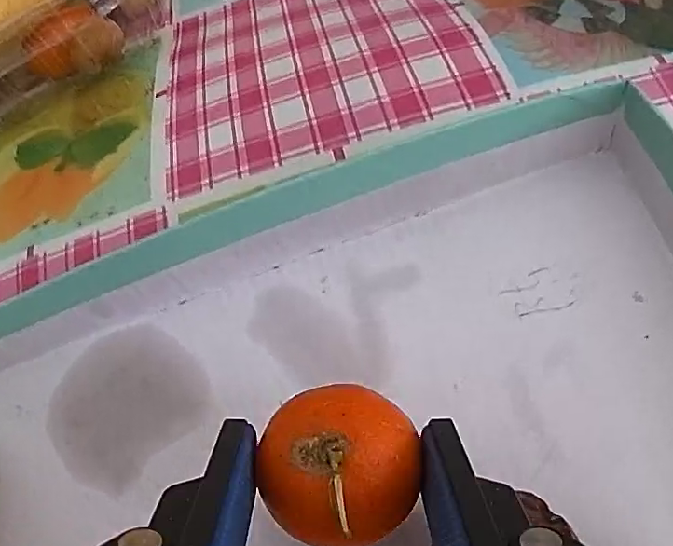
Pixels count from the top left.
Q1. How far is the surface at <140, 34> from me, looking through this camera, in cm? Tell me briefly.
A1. That's 24.1 cm.

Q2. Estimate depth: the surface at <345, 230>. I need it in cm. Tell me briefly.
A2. The depth is 16.7 cm.

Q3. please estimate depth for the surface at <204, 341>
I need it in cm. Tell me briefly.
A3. Approximately 16.7 cm.

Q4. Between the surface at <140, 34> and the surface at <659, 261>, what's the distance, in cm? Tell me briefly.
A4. Roughly 23.4 cm.

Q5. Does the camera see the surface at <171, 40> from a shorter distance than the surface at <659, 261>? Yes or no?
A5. No.

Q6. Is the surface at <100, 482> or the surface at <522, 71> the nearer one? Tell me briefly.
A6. I'd say the surface at <100, 482>.

